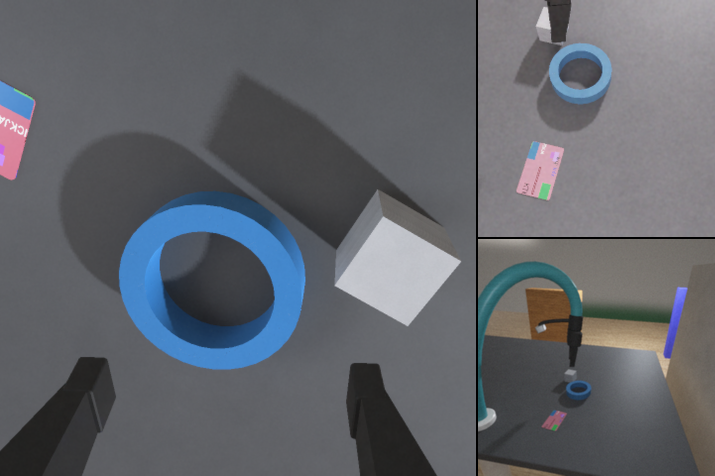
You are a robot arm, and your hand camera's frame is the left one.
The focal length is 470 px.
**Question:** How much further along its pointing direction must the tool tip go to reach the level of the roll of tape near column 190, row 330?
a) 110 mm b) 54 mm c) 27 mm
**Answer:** a)

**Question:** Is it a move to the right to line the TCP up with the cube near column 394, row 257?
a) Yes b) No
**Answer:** a)

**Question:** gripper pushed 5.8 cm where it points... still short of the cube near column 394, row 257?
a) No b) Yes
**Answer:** b)

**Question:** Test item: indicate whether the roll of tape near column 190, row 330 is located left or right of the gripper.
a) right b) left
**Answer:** b)

